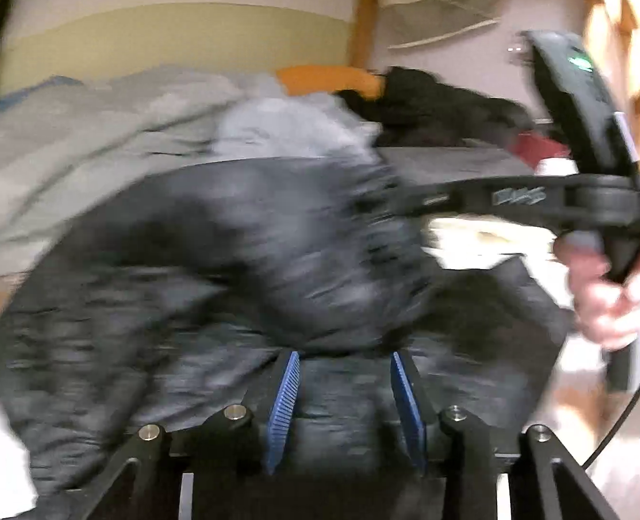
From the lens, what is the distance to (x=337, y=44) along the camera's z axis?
3.516 feet

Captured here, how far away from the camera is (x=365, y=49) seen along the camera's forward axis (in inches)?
43.00

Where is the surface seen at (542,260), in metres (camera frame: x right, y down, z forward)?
(0.367, -0.006, 0.387)

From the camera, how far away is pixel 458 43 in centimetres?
80.4

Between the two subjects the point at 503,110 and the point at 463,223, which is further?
the point at 503,110

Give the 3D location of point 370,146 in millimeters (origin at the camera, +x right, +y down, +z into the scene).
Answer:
(127, -297, 718)

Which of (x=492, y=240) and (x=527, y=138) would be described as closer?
(x=492, y=240)

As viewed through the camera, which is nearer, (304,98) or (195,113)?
(195,113)

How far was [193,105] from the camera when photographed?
0.582 metres

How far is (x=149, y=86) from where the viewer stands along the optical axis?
21.42 inches

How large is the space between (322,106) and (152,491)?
0.936m

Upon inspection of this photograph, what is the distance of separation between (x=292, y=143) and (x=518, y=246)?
50.6 centimetres

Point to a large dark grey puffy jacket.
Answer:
(229, 267)

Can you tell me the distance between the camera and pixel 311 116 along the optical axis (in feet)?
2.054

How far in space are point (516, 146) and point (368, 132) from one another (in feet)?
1.328

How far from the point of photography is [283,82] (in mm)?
890

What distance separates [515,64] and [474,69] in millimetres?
166

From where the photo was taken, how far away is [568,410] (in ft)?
0.604
